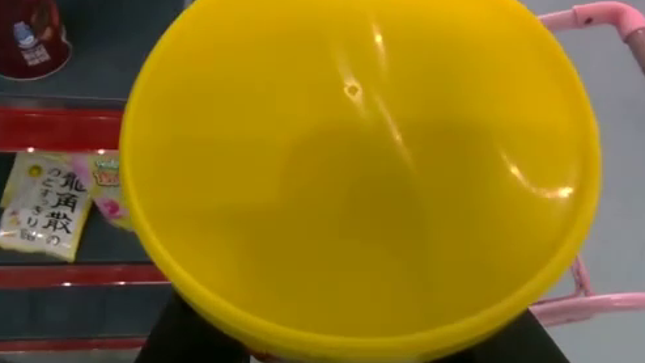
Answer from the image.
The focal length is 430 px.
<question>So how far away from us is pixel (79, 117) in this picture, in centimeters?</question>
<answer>34.1</answer>
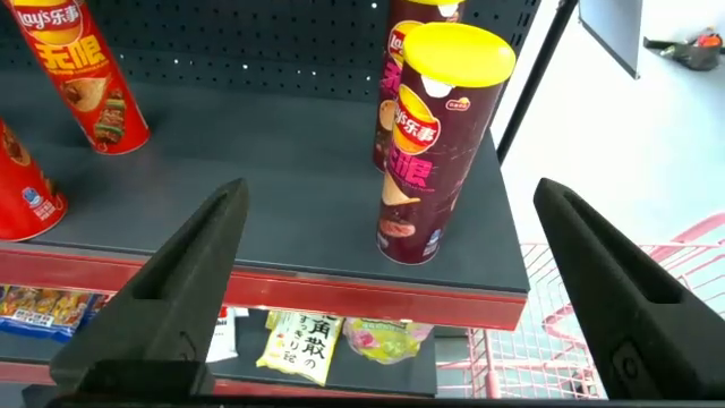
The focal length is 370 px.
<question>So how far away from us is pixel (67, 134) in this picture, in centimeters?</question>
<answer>46.4</answer>
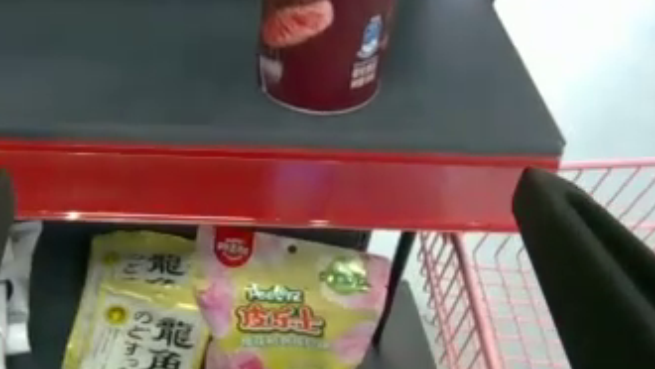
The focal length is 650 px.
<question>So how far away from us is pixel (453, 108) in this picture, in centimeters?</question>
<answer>35.4</answer>
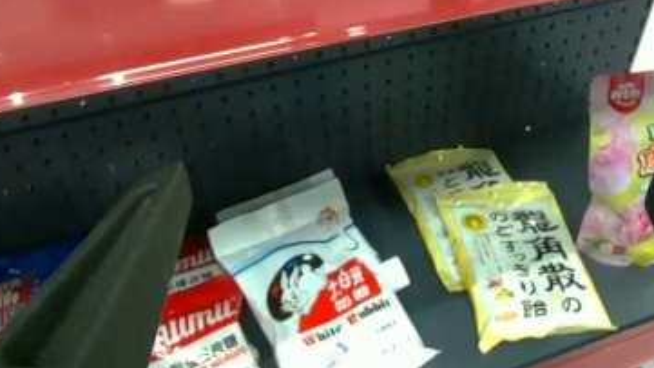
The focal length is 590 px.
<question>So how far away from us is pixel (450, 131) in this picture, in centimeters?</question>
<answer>70.8</answer>
